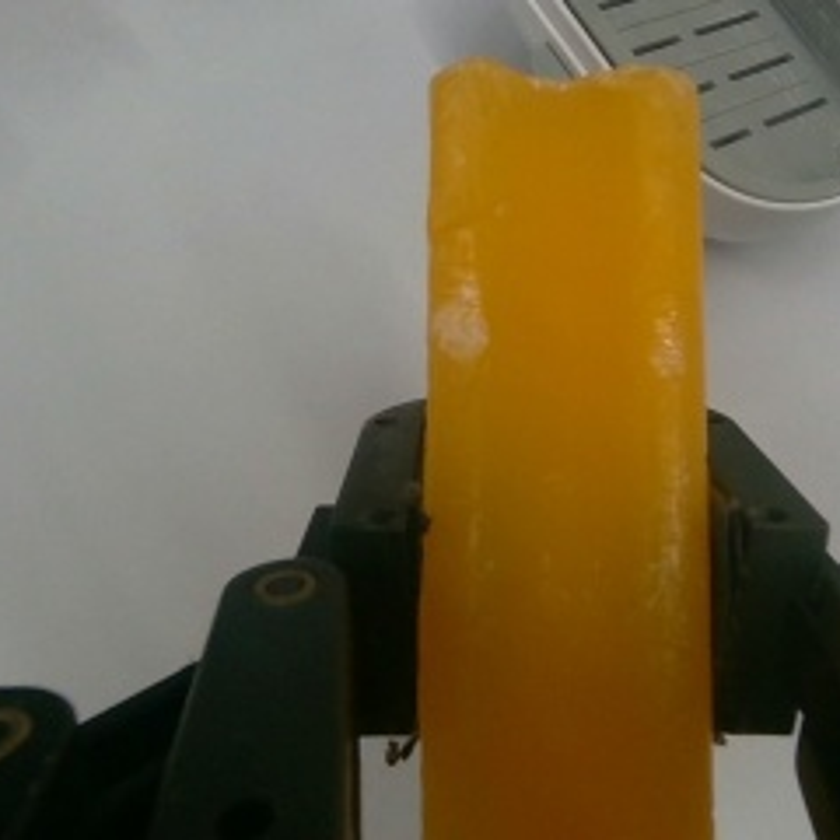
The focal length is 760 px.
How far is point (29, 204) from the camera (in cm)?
23.5
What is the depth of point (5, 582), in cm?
21.2
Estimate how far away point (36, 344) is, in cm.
22.6
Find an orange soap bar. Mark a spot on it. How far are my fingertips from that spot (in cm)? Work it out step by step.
Where the fingertips would meet: at (538, 463), depth ≈ 11.2 cm
Orange soap bar: at (565, 642), depth ≈ 7.7 cm
Forward = object depth - fingertip depth = 7.7 - 11.2 = -3.5 cm
Right of the fingertips ≈ 0.0 cm
Down from the fingertips ≈ 1.6 cm
Distance = √(forward² + right² + down²) = √((-3.5)² + 0.0² + 1.6²) = 3.8 cm
